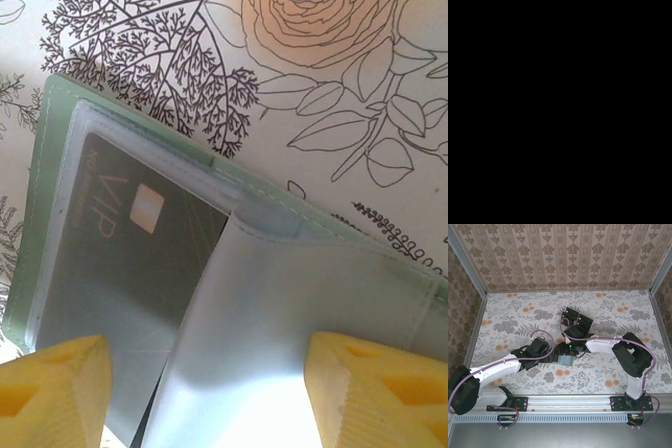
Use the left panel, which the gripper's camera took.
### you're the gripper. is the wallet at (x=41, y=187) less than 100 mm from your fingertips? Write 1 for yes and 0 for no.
1

